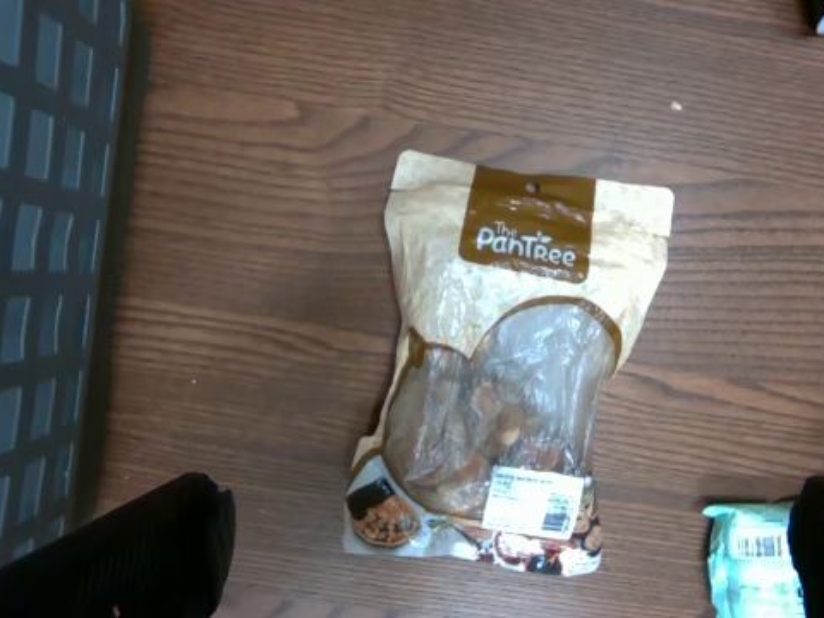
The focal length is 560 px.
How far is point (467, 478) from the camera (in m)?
0.29
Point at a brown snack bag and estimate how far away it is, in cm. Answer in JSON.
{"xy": [531, 251], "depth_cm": 29.8}
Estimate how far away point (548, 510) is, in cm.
29.7
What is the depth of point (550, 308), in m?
0.30
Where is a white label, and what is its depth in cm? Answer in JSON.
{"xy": [534, 498], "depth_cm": 29.5}
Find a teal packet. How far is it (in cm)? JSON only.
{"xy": [752, 574], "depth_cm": 31.4}
